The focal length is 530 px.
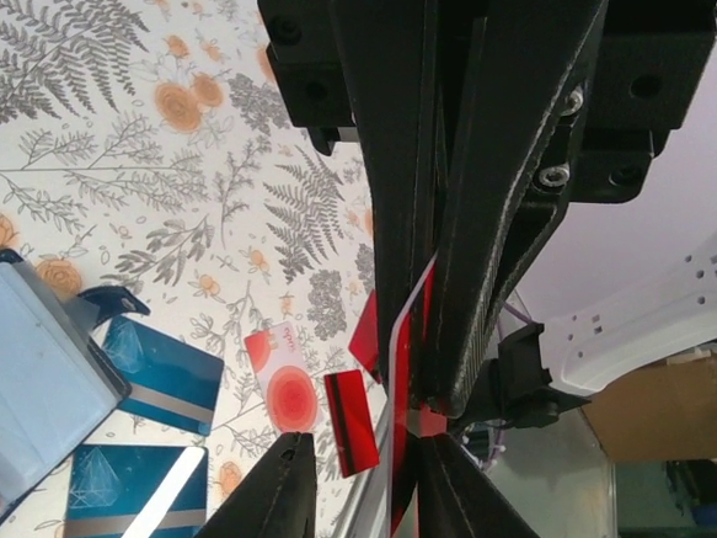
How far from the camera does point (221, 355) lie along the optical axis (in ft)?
1.226

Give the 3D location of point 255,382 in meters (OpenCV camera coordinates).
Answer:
(-0.076, 0.083, 0.390)

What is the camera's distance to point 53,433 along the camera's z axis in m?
0.259

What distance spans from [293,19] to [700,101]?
0.661 meters

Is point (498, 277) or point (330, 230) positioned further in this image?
point (330, 230)

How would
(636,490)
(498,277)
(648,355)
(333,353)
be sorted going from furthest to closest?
(636,490)
(333,353)
(648,355)
(498,277)

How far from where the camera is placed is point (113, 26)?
0.379 meters

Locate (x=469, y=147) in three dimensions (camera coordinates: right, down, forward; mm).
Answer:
(19, -21, 90)

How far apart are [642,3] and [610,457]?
1.065 metres

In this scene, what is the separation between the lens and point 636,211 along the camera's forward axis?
71.9cm

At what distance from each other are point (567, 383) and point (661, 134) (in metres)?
0.361

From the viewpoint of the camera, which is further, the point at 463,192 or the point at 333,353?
the point at 333,353

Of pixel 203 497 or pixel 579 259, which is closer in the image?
pixel 203 497

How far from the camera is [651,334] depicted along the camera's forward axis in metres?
0.387

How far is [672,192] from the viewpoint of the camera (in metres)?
0.688

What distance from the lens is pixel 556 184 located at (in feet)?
0.401

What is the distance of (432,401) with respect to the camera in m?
0.088

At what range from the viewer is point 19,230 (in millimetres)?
288

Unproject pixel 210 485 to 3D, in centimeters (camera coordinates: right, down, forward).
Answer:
(-9.4, 13.7, 33.6)

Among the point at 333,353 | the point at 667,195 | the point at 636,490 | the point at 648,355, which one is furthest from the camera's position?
the point at 636,490

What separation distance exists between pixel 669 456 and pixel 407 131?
3.537ft

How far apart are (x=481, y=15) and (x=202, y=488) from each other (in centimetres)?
31.9

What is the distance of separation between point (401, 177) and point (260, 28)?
0.491 m
